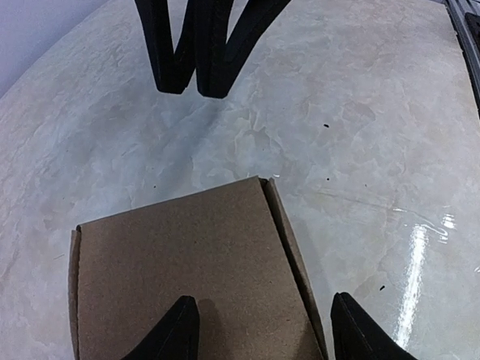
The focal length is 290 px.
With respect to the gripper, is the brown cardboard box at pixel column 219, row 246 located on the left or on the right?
left
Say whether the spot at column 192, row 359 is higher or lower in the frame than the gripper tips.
lower
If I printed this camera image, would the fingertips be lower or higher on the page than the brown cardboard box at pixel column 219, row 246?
lower
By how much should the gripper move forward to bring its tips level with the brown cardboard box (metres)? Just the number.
0.027
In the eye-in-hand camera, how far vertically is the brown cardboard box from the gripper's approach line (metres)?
0.006 up
